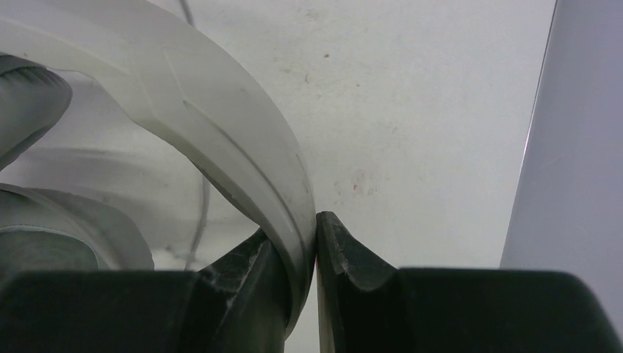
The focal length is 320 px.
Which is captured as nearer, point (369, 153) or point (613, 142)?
point (369, 153)

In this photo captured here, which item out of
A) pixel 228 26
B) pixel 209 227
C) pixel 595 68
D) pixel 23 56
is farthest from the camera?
pixel 595 68

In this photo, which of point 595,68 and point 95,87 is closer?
point 95,87

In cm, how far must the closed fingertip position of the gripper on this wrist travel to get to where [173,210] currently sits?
15.8

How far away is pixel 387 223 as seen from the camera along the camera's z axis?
14.02 inches

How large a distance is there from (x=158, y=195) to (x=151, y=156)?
0.03m

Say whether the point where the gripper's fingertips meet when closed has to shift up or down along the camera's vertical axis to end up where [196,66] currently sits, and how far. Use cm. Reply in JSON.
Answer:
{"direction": "up", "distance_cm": 4.8}

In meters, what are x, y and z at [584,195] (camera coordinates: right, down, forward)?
(0.365, 0.025, 0.417)

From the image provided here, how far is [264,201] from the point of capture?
0.09 metres

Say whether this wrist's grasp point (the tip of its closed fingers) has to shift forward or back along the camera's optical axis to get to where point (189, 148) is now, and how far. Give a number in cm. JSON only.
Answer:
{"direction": "back", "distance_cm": 7.0}

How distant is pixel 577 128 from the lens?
428 mm

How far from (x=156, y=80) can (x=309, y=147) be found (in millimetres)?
228

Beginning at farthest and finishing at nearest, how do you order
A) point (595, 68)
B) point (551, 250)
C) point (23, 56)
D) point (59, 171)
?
point (551, 250) → point (595, 68) → point (59, 171) → point (23, 56)

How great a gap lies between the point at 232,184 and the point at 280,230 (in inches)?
0.86

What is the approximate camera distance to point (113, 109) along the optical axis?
23.4cm

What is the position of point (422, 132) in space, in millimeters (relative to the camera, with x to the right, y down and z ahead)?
(125, -49, 354)

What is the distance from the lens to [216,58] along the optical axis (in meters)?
0.09

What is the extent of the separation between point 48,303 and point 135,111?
53 mm

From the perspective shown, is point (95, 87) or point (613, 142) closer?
point (95, 87)

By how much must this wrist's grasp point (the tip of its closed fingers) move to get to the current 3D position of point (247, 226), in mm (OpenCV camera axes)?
(-53, 28, 142)

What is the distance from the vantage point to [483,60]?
14.67 inches

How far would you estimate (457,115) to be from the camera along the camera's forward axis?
37.1cm

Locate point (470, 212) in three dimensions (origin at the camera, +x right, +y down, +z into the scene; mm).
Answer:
(208, 47, 408)

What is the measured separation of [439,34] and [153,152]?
12.16 inches

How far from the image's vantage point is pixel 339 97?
12.06 inches

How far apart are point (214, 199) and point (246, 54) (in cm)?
12.5

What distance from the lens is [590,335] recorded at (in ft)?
0.10
